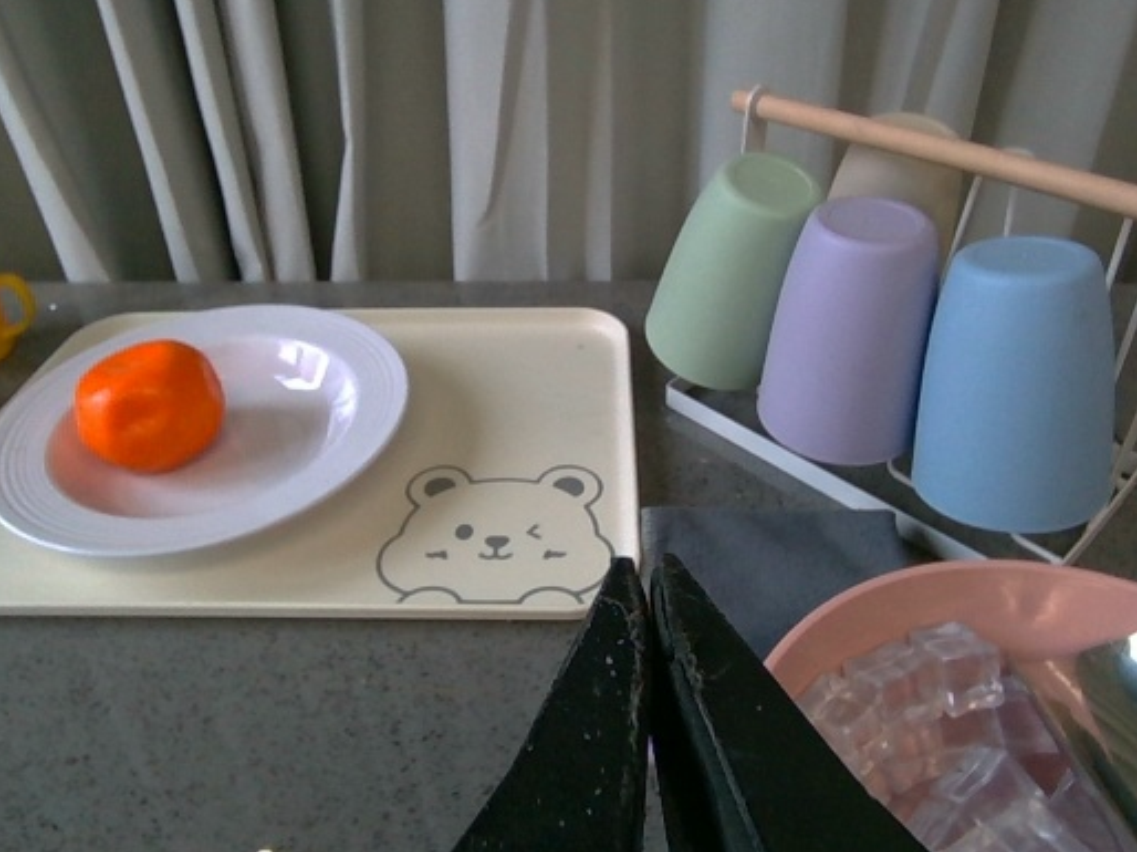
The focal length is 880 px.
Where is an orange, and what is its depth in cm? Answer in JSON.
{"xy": [149, 406], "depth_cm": 45.2}
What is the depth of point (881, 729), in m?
0.270
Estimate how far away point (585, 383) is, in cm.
55.5
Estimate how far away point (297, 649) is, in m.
0.383
